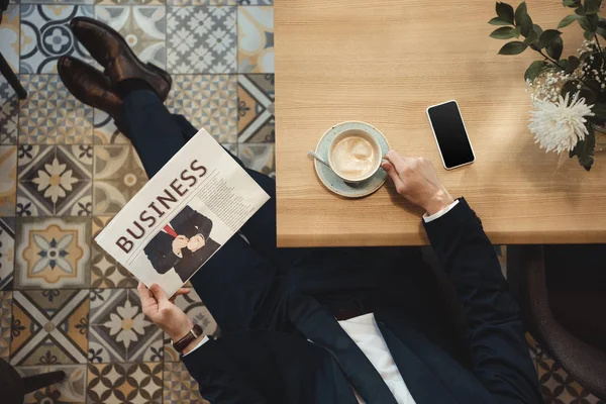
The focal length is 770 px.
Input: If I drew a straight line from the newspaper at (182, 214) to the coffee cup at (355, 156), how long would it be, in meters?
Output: 0.418 meters
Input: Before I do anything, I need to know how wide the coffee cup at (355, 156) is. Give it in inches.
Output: 4.0 inches
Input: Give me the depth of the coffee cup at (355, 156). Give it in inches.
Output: 58.5 inches
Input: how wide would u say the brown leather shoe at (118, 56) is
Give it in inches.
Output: 3.9 inches
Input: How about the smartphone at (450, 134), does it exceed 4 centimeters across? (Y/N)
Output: Y
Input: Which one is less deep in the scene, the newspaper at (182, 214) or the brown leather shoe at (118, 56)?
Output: The newspaper
